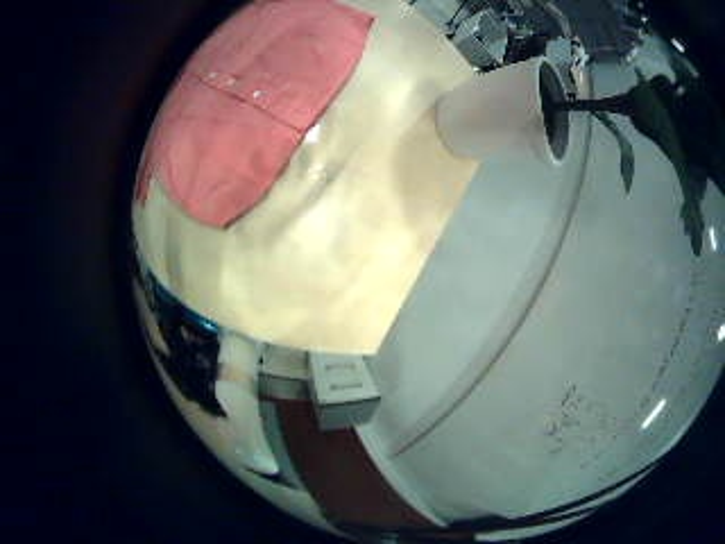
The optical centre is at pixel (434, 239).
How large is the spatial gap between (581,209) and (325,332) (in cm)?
92.9

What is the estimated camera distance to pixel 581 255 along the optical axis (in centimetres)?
51.0

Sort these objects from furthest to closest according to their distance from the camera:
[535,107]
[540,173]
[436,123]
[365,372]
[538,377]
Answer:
[365,372] → [540,173] → [538,377] → [436,123] → [535,107]

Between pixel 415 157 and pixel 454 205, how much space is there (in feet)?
0.478

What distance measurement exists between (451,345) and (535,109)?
0.873 m

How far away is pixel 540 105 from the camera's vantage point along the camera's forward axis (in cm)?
14.9

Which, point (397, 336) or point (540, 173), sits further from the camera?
point (397, 336)

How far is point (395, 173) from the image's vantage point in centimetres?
29.4

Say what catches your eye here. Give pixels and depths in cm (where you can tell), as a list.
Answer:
- shirt (250, 114)
- pot (499, 109): 19.2 cm

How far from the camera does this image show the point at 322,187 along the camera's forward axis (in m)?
0.230

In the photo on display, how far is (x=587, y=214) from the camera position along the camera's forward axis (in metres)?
0.529

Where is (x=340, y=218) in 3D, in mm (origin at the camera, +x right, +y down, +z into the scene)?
(-159, -35, 263)

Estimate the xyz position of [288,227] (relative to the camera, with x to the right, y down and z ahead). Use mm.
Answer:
(-230, -19, 214)

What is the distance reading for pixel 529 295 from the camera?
601 mm

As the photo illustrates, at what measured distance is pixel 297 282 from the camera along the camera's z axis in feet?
0.796

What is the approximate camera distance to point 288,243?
220 millimetres

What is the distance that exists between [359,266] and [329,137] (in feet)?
0.760

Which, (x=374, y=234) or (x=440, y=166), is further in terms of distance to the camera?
(x=440, y=166)
